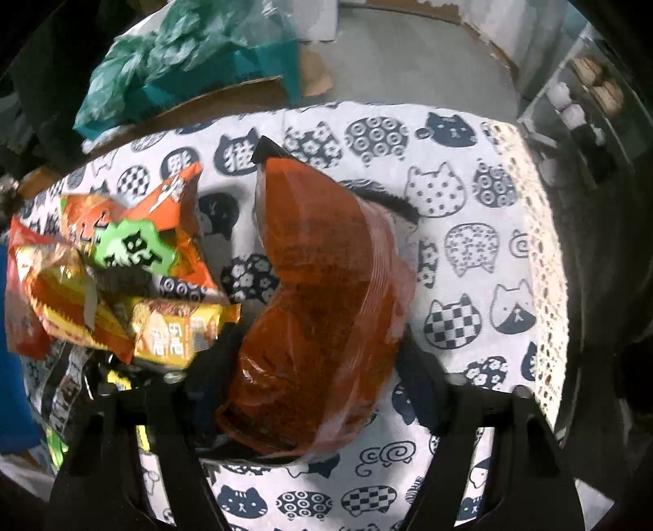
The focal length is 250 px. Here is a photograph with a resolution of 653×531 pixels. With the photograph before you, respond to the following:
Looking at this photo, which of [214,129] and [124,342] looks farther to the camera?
[214,129]

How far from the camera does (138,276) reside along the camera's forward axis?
0.160m

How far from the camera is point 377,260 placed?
83 millimetres

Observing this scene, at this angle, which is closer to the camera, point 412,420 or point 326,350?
point 326,350

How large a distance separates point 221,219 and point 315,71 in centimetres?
38.1

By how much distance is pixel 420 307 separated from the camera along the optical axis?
14.8cm

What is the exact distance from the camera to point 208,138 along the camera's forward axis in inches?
6.06

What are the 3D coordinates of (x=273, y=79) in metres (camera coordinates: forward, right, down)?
(0.265, -0.057, -0.244)

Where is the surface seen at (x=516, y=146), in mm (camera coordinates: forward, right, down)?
(139, 163, -96)

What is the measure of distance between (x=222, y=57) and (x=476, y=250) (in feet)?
1.055

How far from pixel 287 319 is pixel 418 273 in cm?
10.4

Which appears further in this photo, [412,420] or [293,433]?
[412,420]

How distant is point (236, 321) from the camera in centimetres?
13.6

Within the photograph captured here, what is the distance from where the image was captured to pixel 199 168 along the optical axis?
102 mm

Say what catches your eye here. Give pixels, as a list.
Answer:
- dark orange transparent bag (323, 311)

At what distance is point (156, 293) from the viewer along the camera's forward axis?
0.530 ft

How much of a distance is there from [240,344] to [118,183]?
19.2cm

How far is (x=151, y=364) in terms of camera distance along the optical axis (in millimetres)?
127
